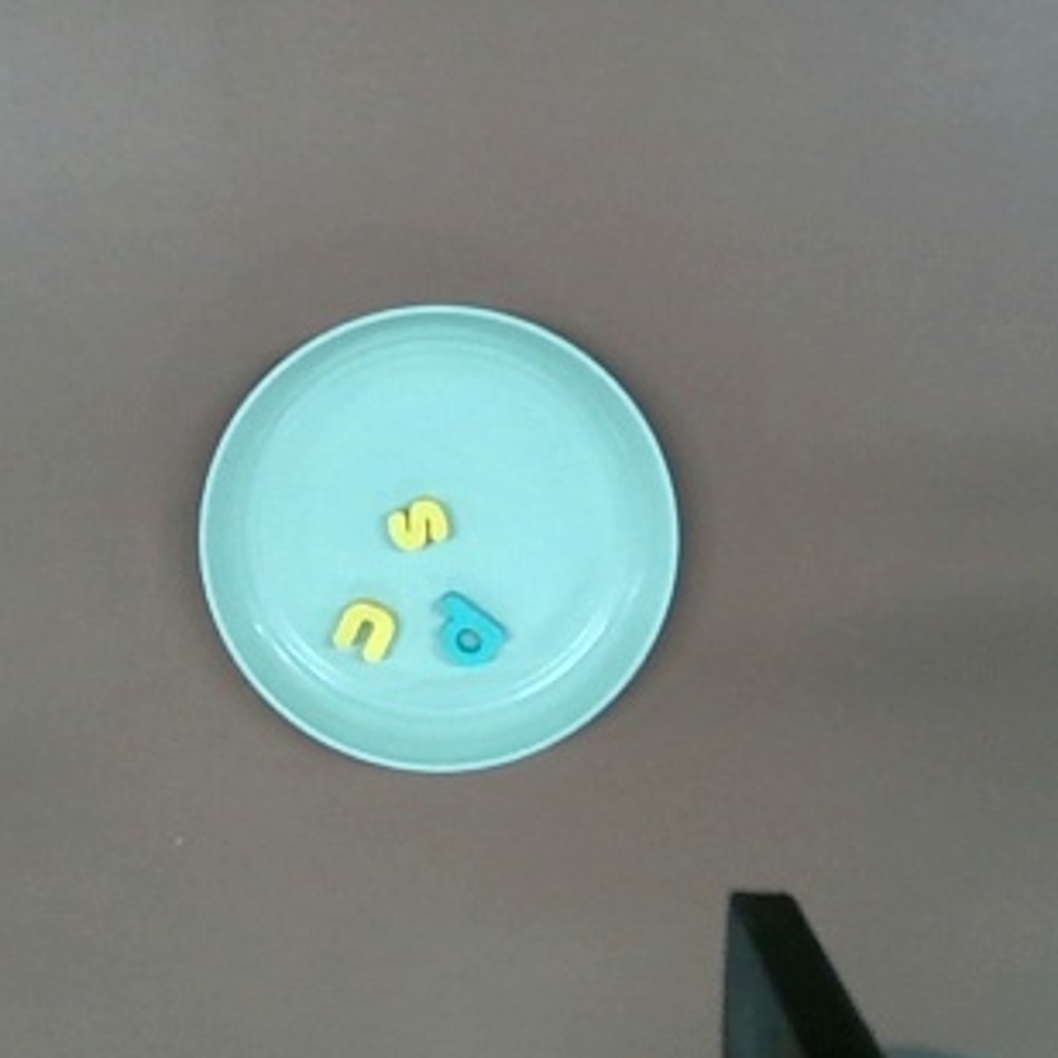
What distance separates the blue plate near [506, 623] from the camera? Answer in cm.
around 57.5 centimeters
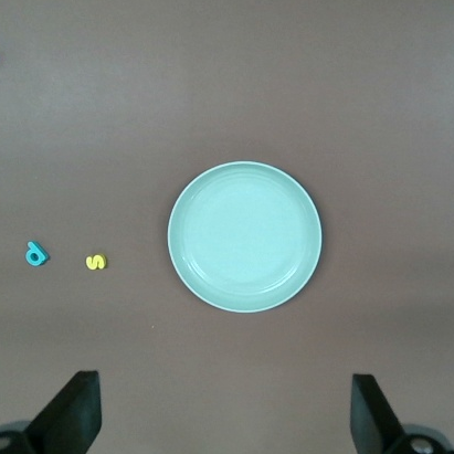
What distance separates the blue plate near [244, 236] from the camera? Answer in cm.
around 57.0 centimeters
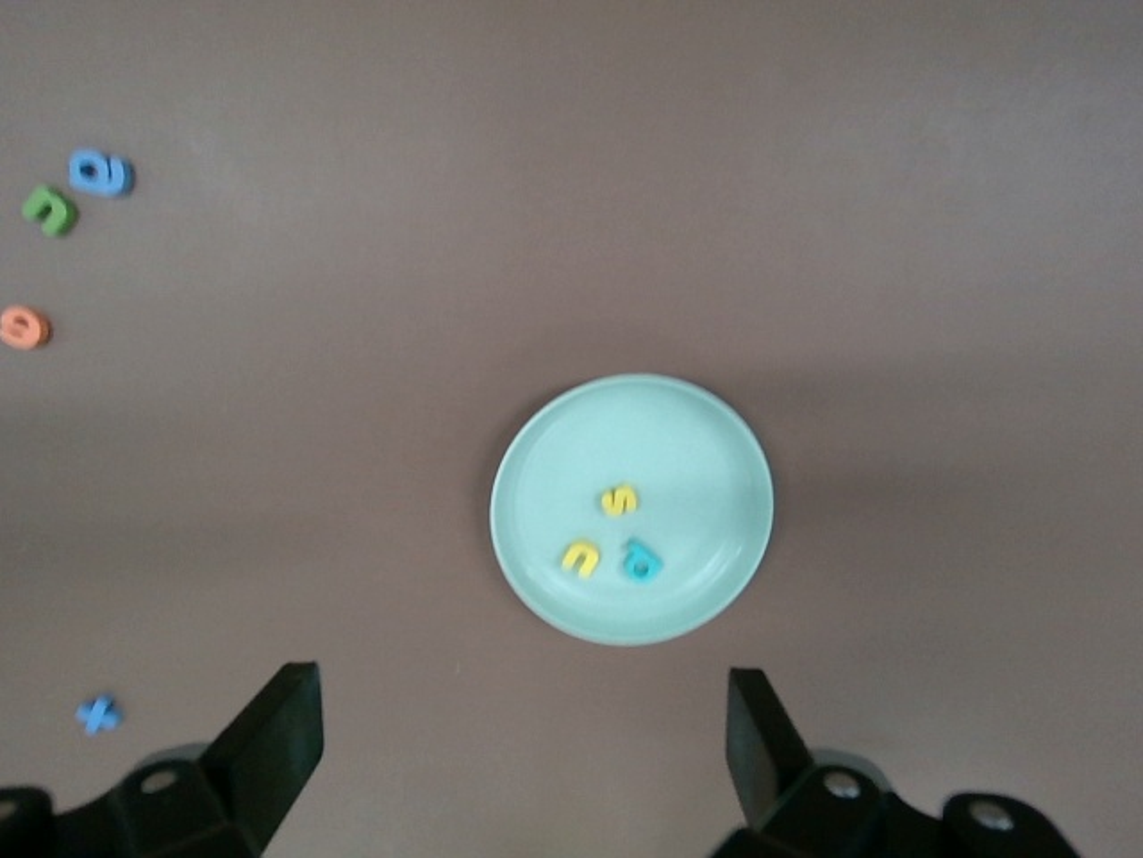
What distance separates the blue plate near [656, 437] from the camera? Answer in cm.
around 48.9 centimeters
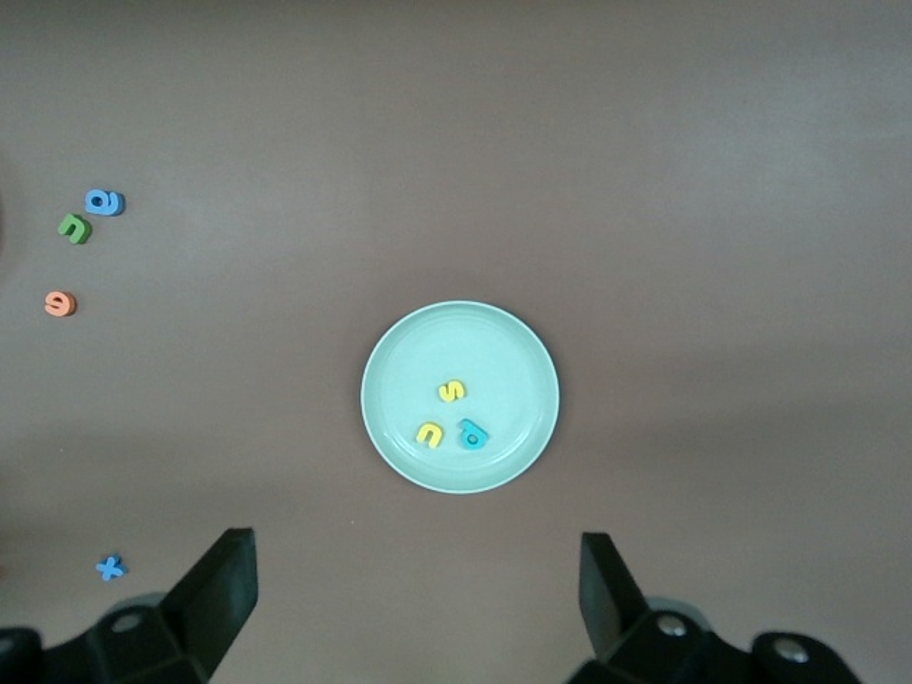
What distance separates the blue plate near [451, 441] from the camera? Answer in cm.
around 57.8 centimeters
